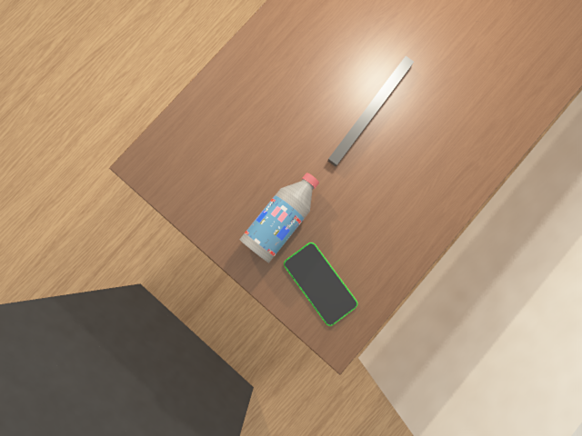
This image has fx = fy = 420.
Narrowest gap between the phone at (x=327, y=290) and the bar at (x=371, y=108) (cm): 15 cm
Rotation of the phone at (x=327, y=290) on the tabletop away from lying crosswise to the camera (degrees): 54°
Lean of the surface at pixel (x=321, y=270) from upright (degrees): 90°
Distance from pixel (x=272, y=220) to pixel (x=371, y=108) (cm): 29 cm
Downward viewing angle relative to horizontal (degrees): 84°
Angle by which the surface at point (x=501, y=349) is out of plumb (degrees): 0°
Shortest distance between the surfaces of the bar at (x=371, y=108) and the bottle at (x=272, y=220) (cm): 5 cm
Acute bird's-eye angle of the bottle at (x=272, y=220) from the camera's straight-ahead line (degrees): 37°
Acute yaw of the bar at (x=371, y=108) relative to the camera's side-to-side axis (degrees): 53°
